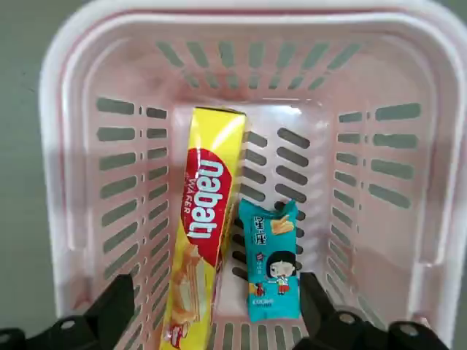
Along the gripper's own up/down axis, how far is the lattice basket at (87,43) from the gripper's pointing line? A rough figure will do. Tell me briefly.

Nudge it 5 inches up.

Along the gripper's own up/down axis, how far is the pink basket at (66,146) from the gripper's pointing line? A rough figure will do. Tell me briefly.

Nudge it 3 inches up.

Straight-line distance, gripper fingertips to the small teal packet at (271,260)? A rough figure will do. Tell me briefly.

4 inches.

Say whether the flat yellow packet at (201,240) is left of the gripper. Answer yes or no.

Yes

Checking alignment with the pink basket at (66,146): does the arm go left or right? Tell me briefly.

Pretty sure it's left.

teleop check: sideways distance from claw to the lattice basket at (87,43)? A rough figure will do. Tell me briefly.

Probably 2 inches left.

